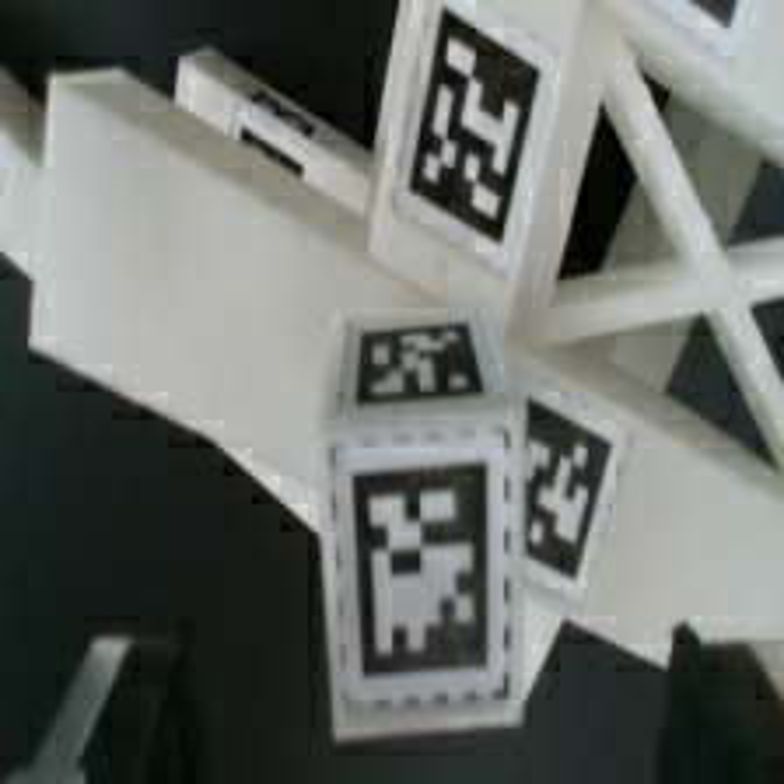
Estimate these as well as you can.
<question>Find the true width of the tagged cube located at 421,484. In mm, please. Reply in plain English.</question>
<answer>The tagged cube located at 421,484 is approximately 29 mm in width.</answer>
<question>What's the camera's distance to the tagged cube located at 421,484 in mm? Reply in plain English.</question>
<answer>The distance between the lens and the tagged cube located at 421,484 is 80 mm.</answer>
